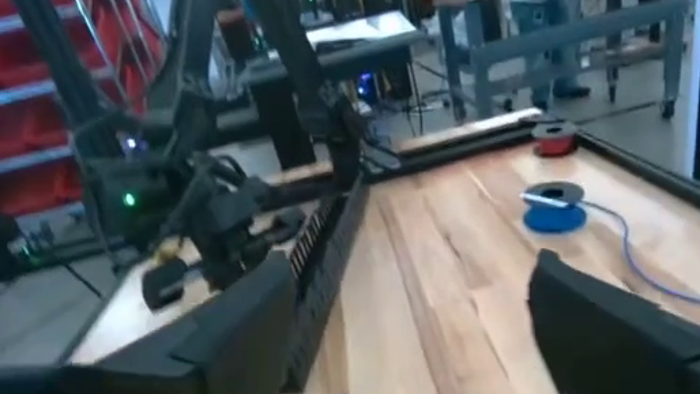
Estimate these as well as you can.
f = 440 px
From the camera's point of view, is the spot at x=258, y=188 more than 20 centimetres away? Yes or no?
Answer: yes
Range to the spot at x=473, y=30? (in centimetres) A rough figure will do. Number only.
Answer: 236
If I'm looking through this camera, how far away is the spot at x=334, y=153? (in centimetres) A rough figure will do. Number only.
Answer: 72
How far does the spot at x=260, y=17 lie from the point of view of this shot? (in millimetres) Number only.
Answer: 612
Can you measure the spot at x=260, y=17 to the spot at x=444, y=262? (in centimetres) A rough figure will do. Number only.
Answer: 41
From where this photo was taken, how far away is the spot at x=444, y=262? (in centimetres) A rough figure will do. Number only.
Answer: 49
